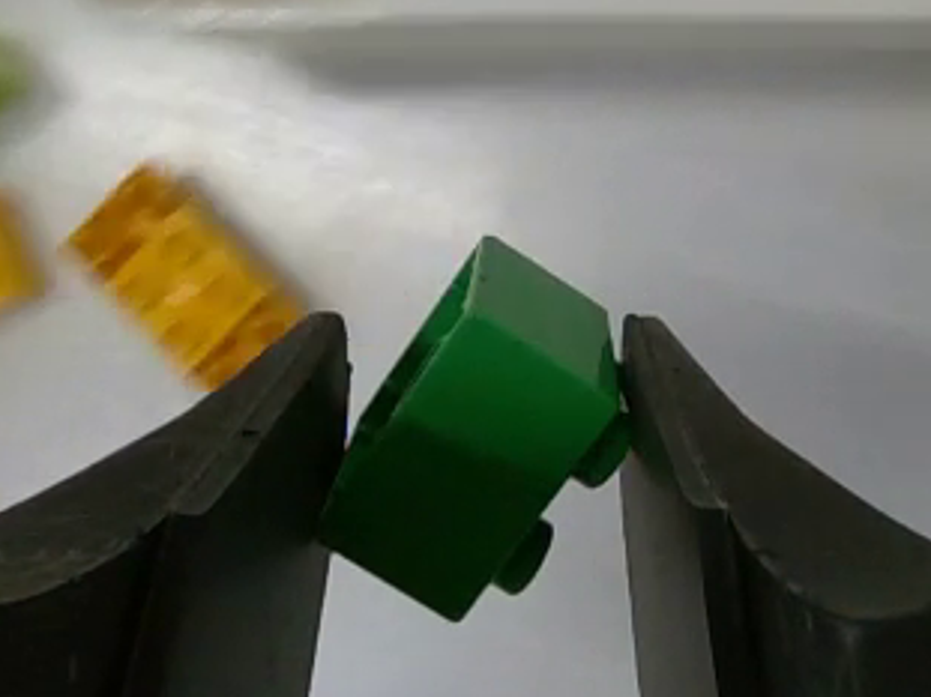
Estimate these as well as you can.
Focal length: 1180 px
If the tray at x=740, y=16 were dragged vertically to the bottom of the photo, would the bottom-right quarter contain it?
yes
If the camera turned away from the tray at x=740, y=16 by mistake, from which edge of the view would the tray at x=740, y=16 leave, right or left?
right
